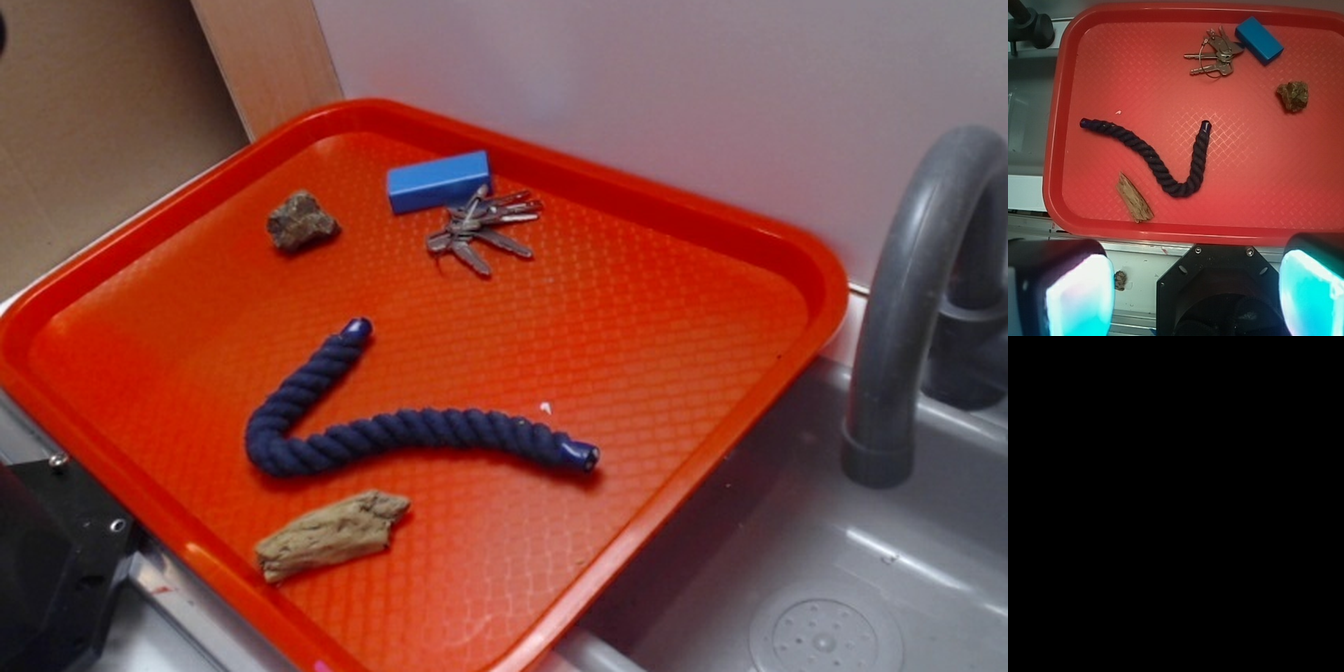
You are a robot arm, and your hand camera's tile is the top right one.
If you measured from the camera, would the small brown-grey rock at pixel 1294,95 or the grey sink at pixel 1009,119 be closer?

The small brown-grey rock is nearer.

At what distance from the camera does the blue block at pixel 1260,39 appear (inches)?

Roughly 11.4 in from the viewpoint.

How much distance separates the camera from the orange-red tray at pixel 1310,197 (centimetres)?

28.1 cm from the camera.

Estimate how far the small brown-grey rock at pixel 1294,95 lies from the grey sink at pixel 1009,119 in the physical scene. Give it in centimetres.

About 39.6 cm.

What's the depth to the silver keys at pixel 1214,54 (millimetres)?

299 mm or so.

